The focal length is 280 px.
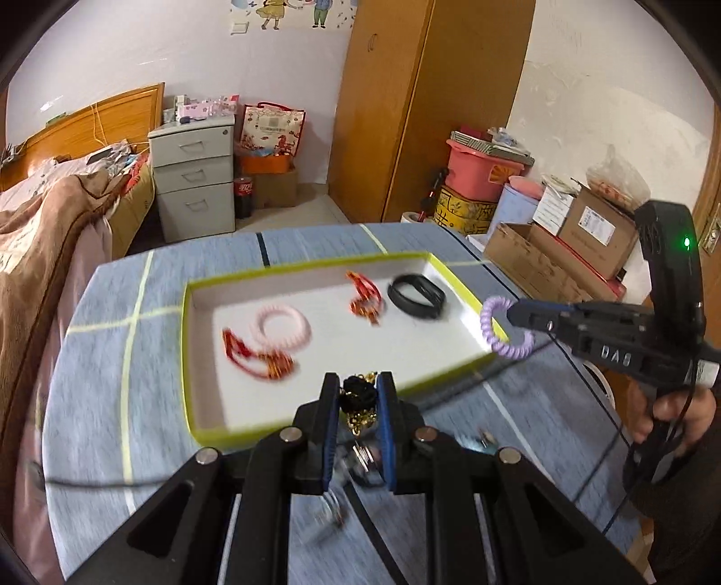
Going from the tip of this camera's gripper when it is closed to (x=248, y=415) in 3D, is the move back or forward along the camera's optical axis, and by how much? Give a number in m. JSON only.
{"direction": "forward", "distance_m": 0.051}

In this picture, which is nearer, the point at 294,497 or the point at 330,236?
the point at 294,497

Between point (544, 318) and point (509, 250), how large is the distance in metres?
0.630

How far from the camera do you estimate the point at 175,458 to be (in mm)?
142

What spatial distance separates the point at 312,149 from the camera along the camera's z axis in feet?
5.077

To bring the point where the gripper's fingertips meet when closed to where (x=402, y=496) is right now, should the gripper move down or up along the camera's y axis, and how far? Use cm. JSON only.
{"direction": "down", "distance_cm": 9.3}

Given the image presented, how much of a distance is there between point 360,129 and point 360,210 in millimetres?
428

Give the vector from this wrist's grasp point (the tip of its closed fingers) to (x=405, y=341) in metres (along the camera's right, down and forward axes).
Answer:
(0.047, -0.004, 0.130)

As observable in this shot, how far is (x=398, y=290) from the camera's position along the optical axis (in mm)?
313

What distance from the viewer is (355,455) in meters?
0.164

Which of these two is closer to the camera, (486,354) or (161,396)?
(161,396)

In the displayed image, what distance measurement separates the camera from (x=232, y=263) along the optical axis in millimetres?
302

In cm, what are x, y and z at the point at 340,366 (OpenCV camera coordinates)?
(-1.3, 4.8, 22.8)

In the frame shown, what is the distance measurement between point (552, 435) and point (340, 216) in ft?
5.121

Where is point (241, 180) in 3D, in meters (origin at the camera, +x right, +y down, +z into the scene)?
(-0.602, -0.679, 1.250)

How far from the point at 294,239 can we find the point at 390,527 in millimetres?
339

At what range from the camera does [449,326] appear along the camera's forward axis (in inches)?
11.31

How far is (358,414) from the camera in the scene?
0.117m

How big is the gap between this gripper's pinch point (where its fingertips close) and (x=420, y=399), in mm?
109

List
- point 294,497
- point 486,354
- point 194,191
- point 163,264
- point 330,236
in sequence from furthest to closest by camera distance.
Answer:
1. point 194,191
2. point 330,236
3. point 163,264
4. point 486,354
5. point 294,497

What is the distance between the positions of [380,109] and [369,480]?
1258 mm

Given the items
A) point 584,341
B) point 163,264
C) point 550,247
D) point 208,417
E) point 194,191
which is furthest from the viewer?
point 194,191

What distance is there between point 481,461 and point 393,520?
0.119 meters

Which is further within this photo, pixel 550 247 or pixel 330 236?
pixel 550 247

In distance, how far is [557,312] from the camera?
0.516 feet

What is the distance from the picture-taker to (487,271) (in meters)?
0.391

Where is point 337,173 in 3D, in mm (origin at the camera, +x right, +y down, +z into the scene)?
(-114, -826, 1535)
